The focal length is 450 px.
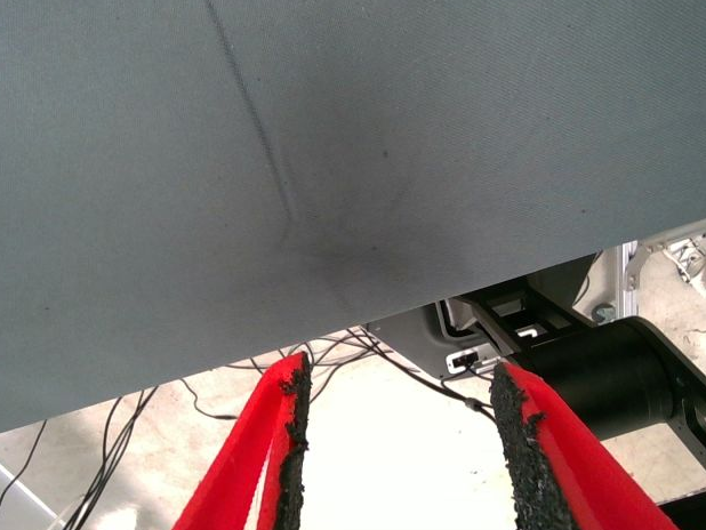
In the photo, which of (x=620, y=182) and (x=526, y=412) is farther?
(x=620, y=182)

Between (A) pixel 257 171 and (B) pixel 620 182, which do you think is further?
(B) pixel 620 182

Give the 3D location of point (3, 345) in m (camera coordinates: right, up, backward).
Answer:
(-0.169, -0.039, -0.215)

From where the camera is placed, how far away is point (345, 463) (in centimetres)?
160.5

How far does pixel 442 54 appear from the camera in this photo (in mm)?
177

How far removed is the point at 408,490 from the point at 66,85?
1.85 metres

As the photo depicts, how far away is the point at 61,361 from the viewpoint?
0.731 feet

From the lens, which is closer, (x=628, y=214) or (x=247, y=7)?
(x=247, y=7)

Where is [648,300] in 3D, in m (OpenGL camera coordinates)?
(0.922, -0.112, -1.358)

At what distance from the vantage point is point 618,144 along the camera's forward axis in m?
0.20

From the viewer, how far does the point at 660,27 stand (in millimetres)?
182

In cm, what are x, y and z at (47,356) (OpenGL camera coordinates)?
(-15.2, -4.6, -22.1)

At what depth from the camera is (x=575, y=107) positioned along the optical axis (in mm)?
194

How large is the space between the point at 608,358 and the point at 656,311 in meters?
1.13

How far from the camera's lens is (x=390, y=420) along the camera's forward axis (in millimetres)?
1518

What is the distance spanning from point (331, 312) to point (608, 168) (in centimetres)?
15.2

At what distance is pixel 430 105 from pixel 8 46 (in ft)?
0.52

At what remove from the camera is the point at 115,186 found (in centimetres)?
18.7

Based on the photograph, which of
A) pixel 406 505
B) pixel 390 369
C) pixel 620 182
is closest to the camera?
pixel 620 182

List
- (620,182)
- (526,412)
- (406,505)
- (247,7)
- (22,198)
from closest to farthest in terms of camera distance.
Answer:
(526,412) < (247,7) < (22,198) < (620,182) < (406,505)

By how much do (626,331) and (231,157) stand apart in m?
0.50

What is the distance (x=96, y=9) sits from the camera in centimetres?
15.7

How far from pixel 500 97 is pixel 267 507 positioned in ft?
0.59
